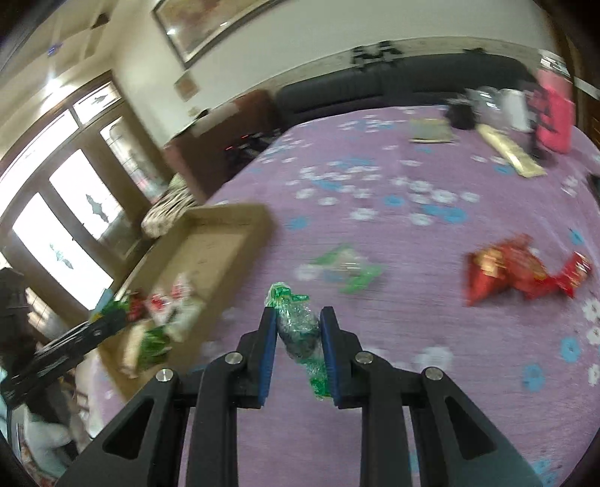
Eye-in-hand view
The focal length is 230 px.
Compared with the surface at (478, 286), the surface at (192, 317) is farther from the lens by 9cm.
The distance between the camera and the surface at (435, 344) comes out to 14cm.
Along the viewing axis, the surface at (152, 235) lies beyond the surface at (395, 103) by 125cm.
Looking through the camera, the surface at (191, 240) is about 38cm away.
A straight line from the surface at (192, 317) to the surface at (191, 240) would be 19cm long.
